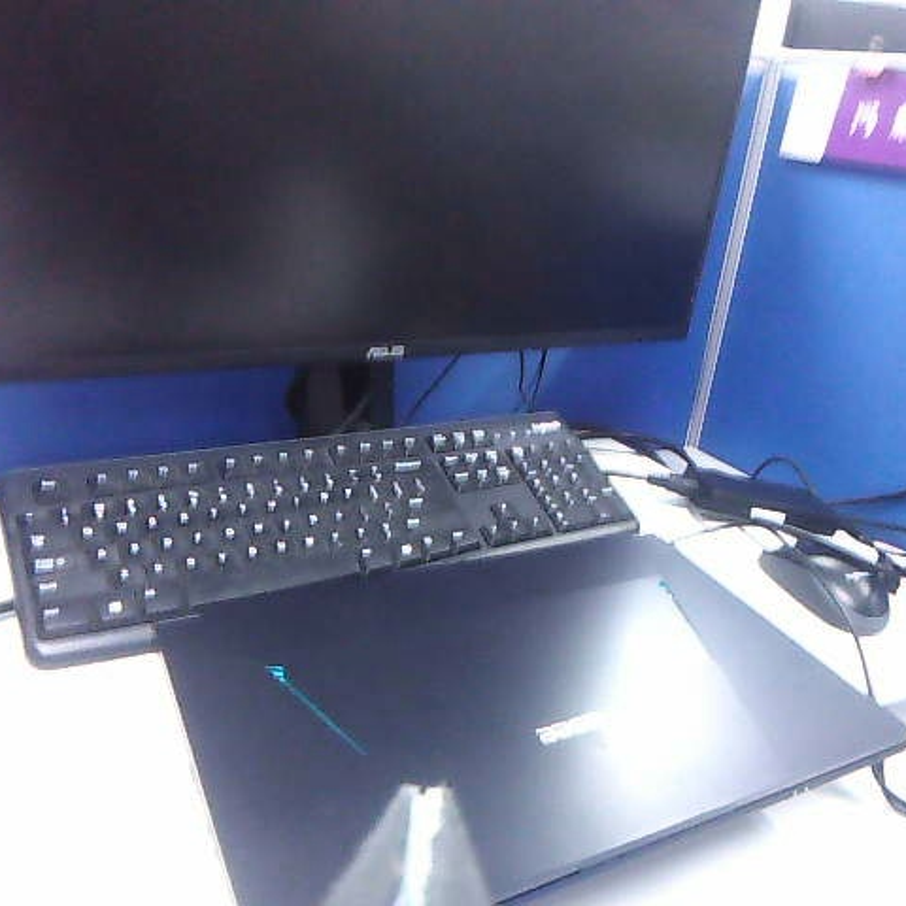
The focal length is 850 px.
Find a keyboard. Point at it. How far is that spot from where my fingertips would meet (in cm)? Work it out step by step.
Where the fingertips would meet: pixel (422, 798), depth ≈ 9.5 cm
Keyboard: pixel (293, 516), depth ≈ 59.4 cm
Ahead = object depth − fingertip depth = 59.4 − 9.5 = 49.9 cm
Right of the fingertips ≈ -13.9 cm
Down from the fingertips ≈ 0.4 cm
Total distance = √(ahead² + right² + down²) = √(49.9² + (-13.9)² + 0.4²) = 51.8 cm
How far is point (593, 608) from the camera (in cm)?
55.3
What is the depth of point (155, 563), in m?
0.53
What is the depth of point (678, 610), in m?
0.56
